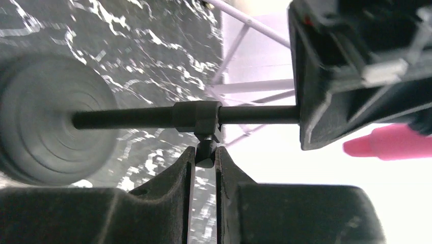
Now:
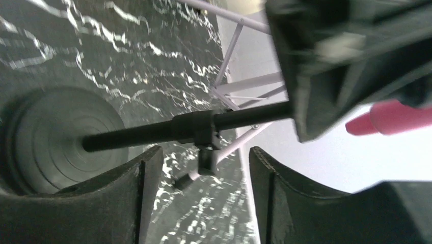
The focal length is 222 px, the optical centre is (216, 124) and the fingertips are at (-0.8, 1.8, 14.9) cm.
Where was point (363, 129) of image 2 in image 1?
[361, 151]
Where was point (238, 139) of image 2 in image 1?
[229, 144]
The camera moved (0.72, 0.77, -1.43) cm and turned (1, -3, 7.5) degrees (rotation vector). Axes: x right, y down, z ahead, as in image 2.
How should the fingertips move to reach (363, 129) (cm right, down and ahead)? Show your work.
Match in image 1: (361, 151)
Lens distortion: small
Corrected for the turn = (361, 151) rotated by (-1, 3, -7.5) degrees = (381, 135)
Parallax in x = 381 - 363 = 18 px
Pixels from centre = 381 - 216 = 165 px
Depth = (focal length * move right - pixels from centre * move ahead) / parallax = (222 * 0.72 - 165 * (-1.43)) / 18 = (159.84 - (-235.95)) / 18 = 395.79 / 18 = 22.0 cm
Right of the camera ~ 14.8 cm
Down from the camera ~ 0.6 cm
Offset = (right, down, depth) - fingertips = (14.8, 0.6, 22.0) - (-0.8, 1.8, 14.9) = (15.6, -1.2, 7.1) cm
Would closing now pinch that exact spot? no
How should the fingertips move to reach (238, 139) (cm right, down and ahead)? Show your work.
Match in image 1: (229, 144)
Lens distortion: small
Corrected for the turn = (229, 144) rotated by (-1, 3, -7.5) degrees = (243, 145)
Parallax in y = 145 - 139 = 6 px, too small to triangulate
Depth ~ 35.5 cm
Right of the camera = (x - centre x) * depth / focal length = (238 - 216) * 35.5 / 222 = 3.5 cm
Down from the camera = (y - centre y) * depth / focal length = (139 - 124) * 35.5 / 222 = 2.4 cm
Offset = (right, down, depth) - fingertips = (3.5, 2.4, 35.5) - (-0.8, 1.8, 14.9) = (4.3, 0.6, 20.6) cm
Would closing now pinch that exact spot? no
